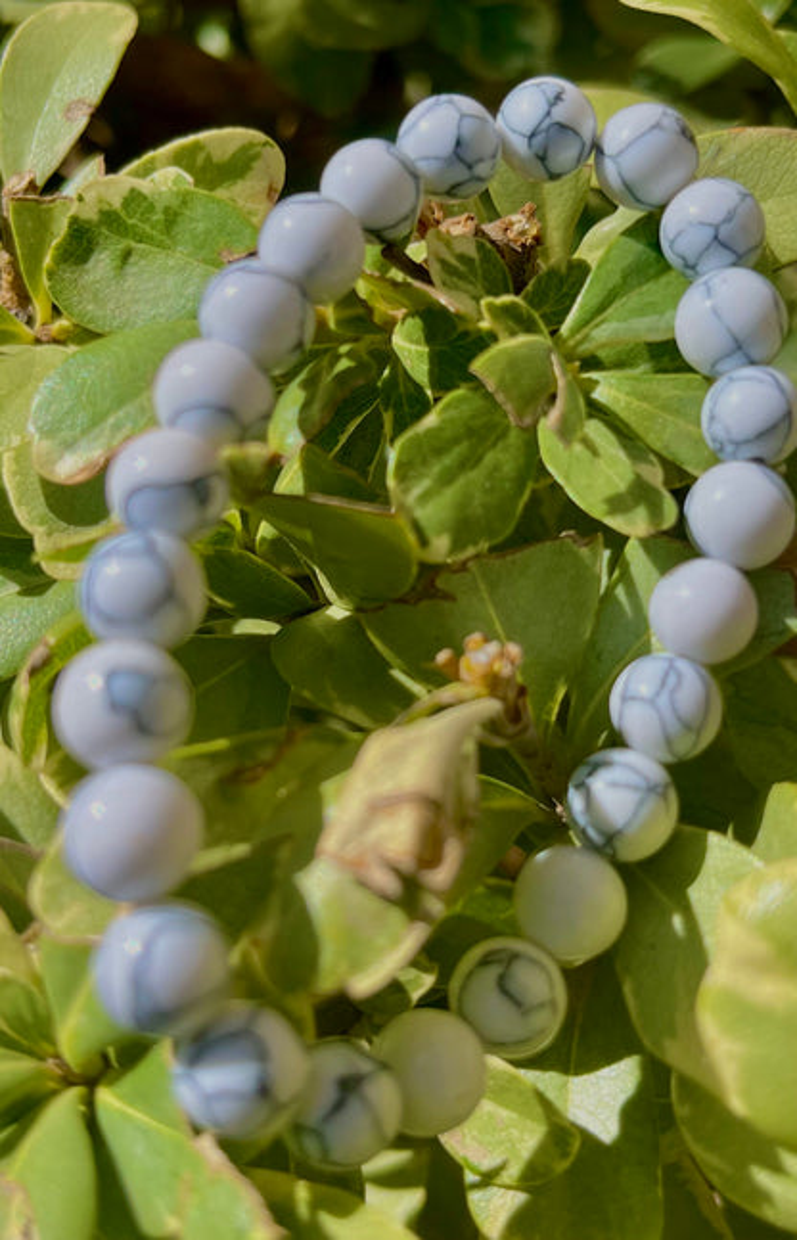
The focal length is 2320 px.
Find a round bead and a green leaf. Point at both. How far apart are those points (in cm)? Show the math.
Round bead: pixel (121, 704), depth ≈ 13.5 cm
Green leaf: pixel (142, 252), depth ≈ 16.2 cm
Offset across the image ≈ 3.1 cm
Depth offset = 16.2 - 13.5 = 2.7 cm
Distance = √(offset across the image² + depth offset²) = √(3.1² + 2.7²) = 4.1 cm
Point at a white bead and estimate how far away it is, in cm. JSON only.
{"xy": [131, 832], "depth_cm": 13.1}
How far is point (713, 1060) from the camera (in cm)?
13.7
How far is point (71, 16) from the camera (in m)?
0.19
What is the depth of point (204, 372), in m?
0.14
